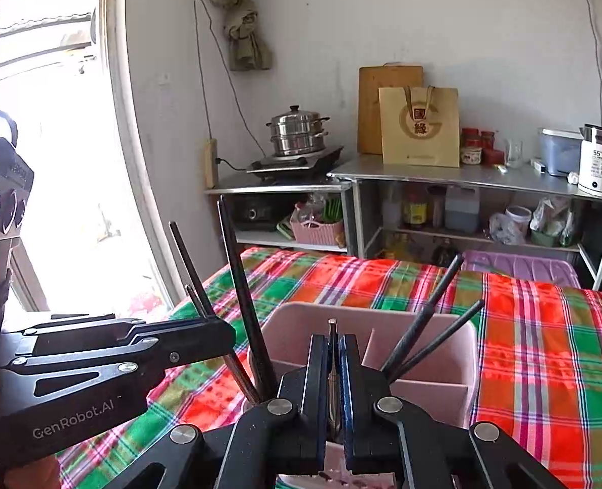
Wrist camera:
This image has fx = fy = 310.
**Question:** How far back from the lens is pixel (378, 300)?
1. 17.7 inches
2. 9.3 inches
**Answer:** 1.

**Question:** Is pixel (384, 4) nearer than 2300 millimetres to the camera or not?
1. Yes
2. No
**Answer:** 1.

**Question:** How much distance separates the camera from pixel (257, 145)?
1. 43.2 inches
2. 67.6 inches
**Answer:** 2.

